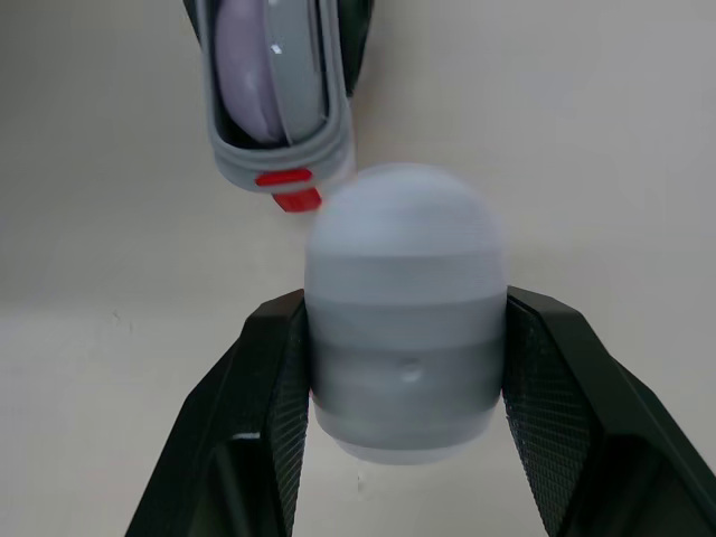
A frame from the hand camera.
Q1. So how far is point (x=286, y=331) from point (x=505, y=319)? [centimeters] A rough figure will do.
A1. 4

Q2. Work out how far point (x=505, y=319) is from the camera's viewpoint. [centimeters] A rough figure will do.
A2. 9

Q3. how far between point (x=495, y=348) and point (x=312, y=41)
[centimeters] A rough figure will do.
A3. 9

